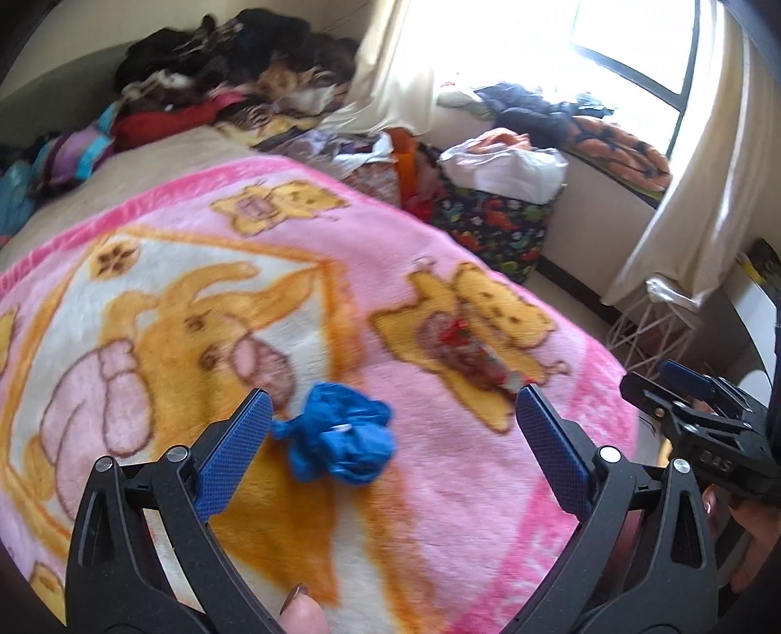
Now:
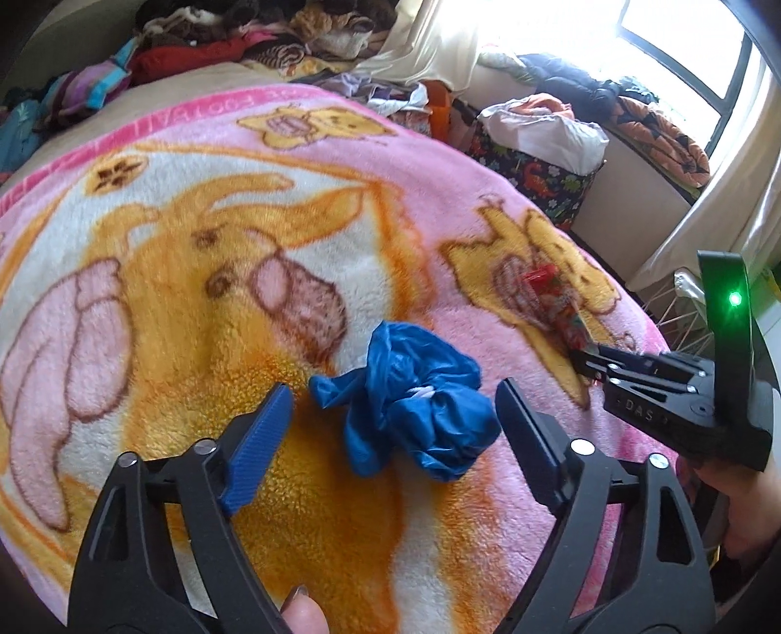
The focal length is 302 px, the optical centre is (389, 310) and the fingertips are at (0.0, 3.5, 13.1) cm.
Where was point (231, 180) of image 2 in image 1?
[209, 270]
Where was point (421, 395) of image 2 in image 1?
[339, 430]
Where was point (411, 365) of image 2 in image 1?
[334, 410]
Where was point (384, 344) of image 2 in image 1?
[315, 398]
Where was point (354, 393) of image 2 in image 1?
[296, 430]
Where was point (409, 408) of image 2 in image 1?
[328, 438]
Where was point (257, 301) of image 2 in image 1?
[235, 372]
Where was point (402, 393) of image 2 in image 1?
[326, 429]
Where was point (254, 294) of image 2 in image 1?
[233, 367]
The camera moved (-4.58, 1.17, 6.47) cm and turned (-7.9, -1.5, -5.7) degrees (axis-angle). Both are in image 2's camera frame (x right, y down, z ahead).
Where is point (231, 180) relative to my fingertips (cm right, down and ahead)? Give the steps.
In image 1: (209, 270)
Lens distortion: too large to triangulate
Depth ≈ 22.8 cm
Right of the camera ≈ -14.4 cm
Down from the camera ≈ -11.9 cm
From the fingertips = (right, down, depth) − fingertips = (-14.4, -11.9, 22.8) − (0.0, 3.5, 13.1) = (-14.4, -15.4, 9.7) cm
Between the fingers? no
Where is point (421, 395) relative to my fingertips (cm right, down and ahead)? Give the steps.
In image 1: (339, 430)
Lens distortion: too large to triangulate
Depth ≈ 11.4 cm
Right of the camera = (x − centre x) × depth ÷ focal length = (421 − 389) × 11.4 ÷ 302 = 1.2 cm
Down from the camera = (y − centre y) × depth ÷ focal length = (395 − 310) × 11.4 ÷ 302 = 3.2 cm
From the fingertips = (right, down, depth) − fingertips = (1.2, 3.2, 11.4) − (0.0, 3.5, 13.1) = (1.2, -0.3, -1.7) cm
Between the fingers? yes
